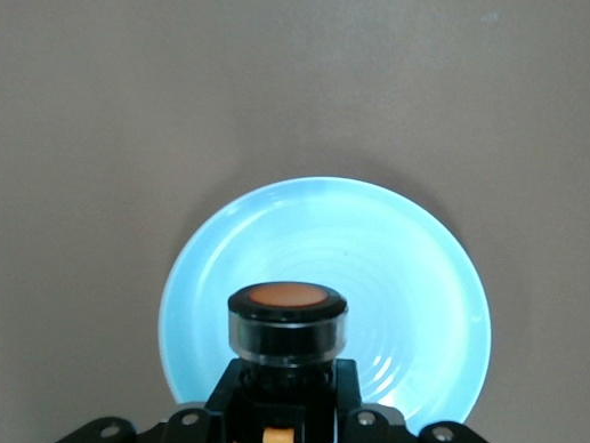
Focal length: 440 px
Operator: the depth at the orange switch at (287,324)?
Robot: Around 12.4 centimeters.
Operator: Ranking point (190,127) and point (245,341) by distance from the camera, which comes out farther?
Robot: Point (190,127).
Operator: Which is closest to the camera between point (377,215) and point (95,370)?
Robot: Point (377,215).
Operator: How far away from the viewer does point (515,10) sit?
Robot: Around 23.1 centimeters.
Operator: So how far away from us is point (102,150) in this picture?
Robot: Around 26.1 centimeters.
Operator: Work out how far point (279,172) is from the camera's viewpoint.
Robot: Around 25.4 centimeters.
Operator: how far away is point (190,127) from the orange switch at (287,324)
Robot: Around 16.4 centimeters.
